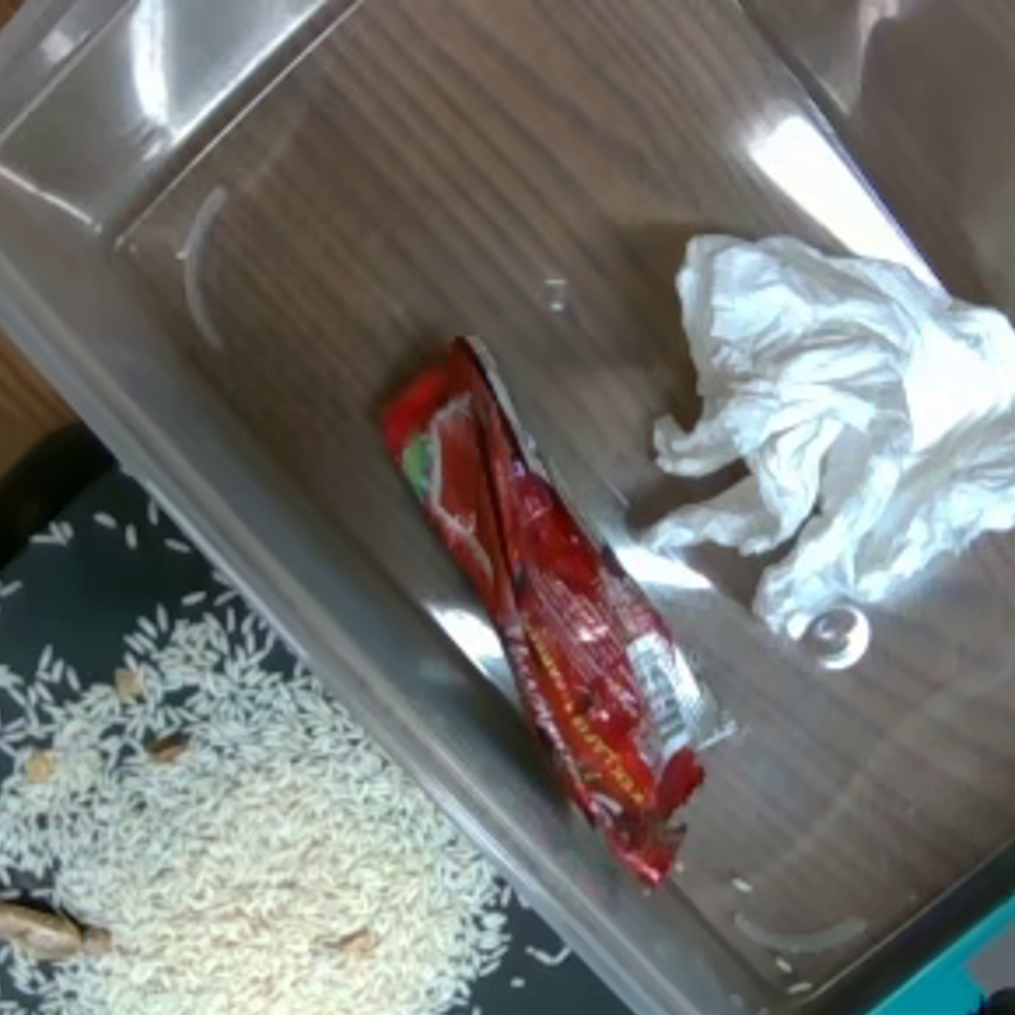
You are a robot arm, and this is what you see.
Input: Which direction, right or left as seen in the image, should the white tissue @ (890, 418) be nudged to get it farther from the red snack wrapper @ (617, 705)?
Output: right
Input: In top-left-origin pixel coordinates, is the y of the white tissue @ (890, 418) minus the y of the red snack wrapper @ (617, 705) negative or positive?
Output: negative
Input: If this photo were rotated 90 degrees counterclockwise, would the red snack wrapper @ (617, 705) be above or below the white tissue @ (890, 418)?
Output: below
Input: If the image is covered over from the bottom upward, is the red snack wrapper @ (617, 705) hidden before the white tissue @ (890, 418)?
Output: yes
